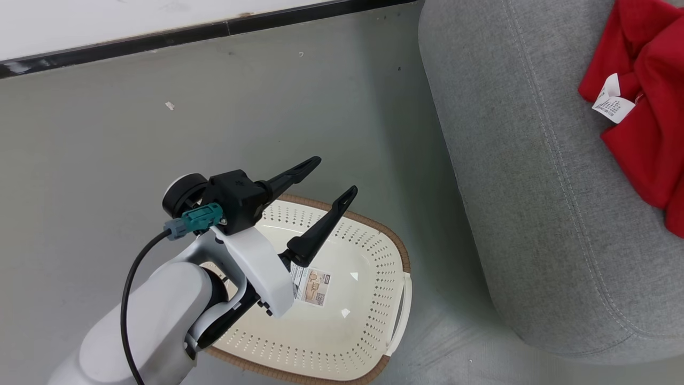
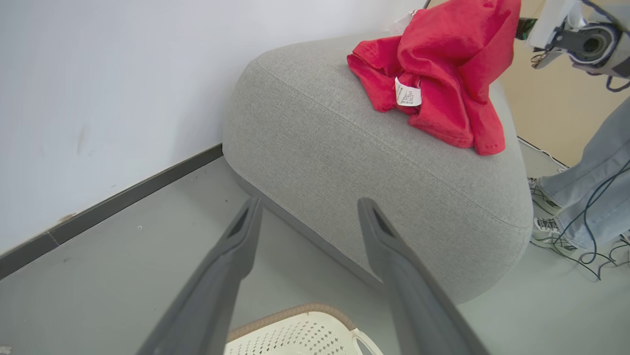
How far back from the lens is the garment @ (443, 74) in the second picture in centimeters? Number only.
29.8
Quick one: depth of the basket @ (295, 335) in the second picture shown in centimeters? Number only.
32.8
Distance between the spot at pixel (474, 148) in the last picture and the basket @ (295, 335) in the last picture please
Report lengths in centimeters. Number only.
36.8
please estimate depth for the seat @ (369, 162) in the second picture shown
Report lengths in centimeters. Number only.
33.8
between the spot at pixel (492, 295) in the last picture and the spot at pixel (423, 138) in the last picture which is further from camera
spot at pixel (492, 295) in the last picture
